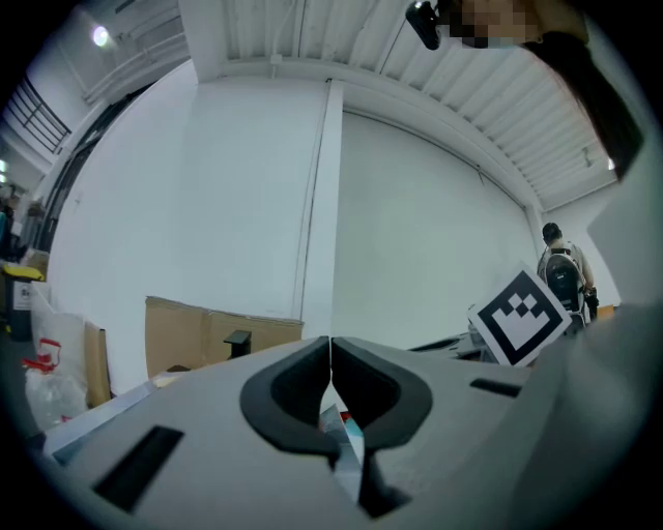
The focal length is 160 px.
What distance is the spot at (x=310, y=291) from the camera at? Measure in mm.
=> 495
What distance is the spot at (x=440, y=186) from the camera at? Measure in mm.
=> 1075
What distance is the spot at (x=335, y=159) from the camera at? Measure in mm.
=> 632
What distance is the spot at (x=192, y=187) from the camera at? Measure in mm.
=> 501
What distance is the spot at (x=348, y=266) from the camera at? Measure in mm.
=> 771
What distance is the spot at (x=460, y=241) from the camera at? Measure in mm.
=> 1004
